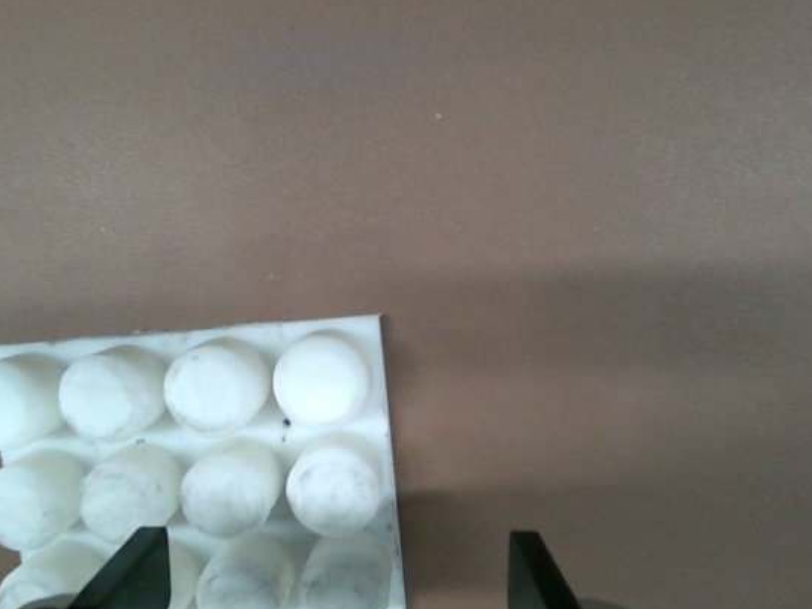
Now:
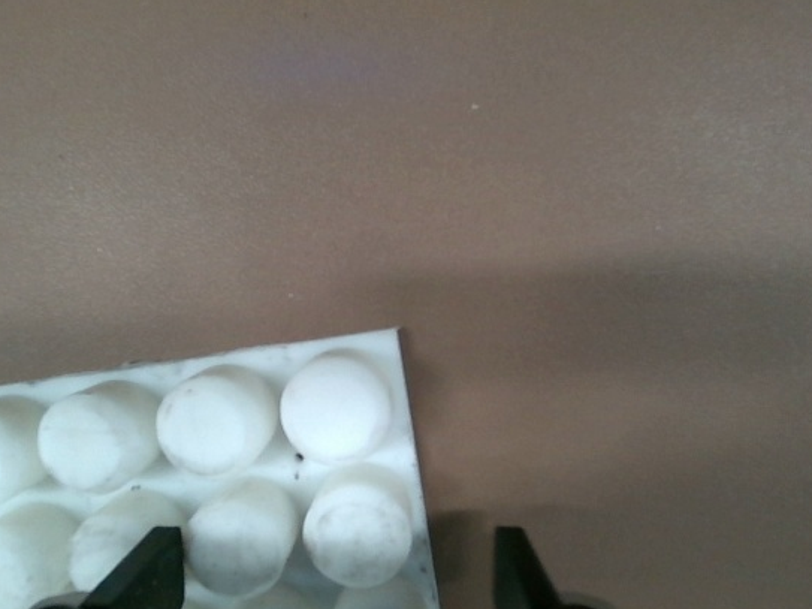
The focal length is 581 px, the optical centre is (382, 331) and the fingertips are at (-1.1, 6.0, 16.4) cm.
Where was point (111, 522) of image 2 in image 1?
[119, 469]
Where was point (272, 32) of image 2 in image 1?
[262, 41]
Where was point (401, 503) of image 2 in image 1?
[373, 466]
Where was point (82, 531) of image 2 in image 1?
[93, 475]
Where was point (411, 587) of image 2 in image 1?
[377, 540]
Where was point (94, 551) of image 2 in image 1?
[104, 492]
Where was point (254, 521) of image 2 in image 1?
[245, 474]
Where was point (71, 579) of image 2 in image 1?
[81, 516]
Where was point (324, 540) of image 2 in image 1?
[304, 493]
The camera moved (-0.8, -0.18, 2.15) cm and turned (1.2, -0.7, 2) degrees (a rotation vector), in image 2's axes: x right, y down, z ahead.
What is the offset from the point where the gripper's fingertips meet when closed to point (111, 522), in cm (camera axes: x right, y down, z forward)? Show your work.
Same point in image 1: (119, 469)
Lens distortion: small
Without the rotation = (119, 469) rotated by (-1.2, 0.7, -2) degrees = (131, 490)
Parallax in y = 490 − 522 = -32 px
Pixels from centre = 490 − 331 = 159 px
Depth = (focal length × move down − pixels from centre × move ahead) / parallax = (581 × (-0.18) − 159 × 2.15) / (-32) = (-104.58 − 341.85) / (-32) = -446.43 / (-32) = 14.0 cm
Right of the camera = (x − centre x) × depth / focal length = (111 − 382) × 14.0 / 581 = -6.5 cm
Down from the camera = (y − centre y) × depth / focal length = (522 − 331) × 14.0 / 581 = 4.6 cm
From the fingertips = (right, down, depth) − fingertips = (-6.5, 4.6, 14.0) − (-1.1, 6.0, 16.4) = (-5.4, -1.4, -2.4) cm
Between the fingers? no
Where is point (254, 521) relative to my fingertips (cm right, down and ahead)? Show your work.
Same point in image 1: (245, 474)
Lens distortion: small
Without the rotation = (245, 474) rotated by (-1.2, 0.7, -2) degrees = (257, 491)
Parallax in y = 491 − 521 = -30 px
Pixels from centre = 491 − 331 = 160 px
Depth = (focal length × move down − pixels from centre × move ahead) / parallax = (581 × (-0.18) − 160 × 2.15) / (-30) = (-104.58 − 344) / (-30) = -448.58 / (-30) = 15.0 cm
Right of the camera = (x − centre x) × depth / focal length = (254 − 382) × 15.0 / 581 = -3.3 cm
Down from the camera = (y − centre y) × depth / focal length = (521 − 331) × 15.0 / 581 = 4.9 cm
From the fingertips = (right, down, depth) − fingertips = (-3.3, 4.9, 15.0) − (-1.1, 6.0, 16.4) = (-2.2, -1.1, -1.4) cm
Between the fingers? maybe
